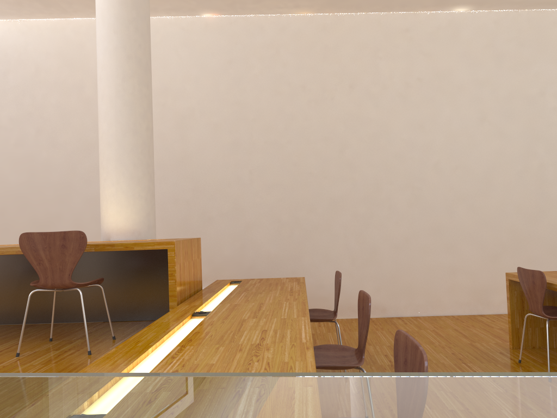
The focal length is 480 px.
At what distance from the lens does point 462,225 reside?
5.33m

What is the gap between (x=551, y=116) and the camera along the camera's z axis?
534cm

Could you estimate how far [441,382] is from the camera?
2.79 feet

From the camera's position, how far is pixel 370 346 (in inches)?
161

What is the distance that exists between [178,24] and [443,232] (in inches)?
150

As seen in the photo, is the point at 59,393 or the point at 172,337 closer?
the point at 59,393

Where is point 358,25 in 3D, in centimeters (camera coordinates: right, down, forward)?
(90, -207, 546)

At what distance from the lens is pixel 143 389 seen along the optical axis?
91 cm

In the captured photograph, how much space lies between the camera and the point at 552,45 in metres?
5.36

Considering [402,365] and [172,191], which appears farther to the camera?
[172,191]

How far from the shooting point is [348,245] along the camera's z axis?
17.6 feet

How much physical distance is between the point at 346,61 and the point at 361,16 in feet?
1.78

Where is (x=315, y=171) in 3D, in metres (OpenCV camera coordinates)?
(0.42, -0.42, 5.42)

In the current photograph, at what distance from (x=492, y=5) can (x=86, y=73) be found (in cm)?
461

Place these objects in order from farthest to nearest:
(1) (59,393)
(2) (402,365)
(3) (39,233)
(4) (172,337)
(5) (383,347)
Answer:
(5) (383,347) > (3) (39,233) > (4) (172,337) > (2) (402,365) > (1) (59,393)

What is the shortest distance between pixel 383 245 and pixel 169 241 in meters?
3.06

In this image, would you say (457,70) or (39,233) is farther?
(457,70)

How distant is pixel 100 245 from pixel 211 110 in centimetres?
292

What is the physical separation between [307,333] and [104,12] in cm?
313

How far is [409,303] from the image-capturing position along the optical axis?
5326 millimetres

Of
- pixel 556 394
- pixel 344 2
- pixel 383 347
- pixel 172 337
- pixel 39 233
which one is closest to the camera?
pixel 556 394

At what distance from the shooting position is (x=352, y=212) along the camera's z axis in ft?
17.7

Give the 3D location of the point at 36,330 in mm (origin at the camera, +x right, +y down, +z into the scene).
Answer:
(-1709, 859, 3410)
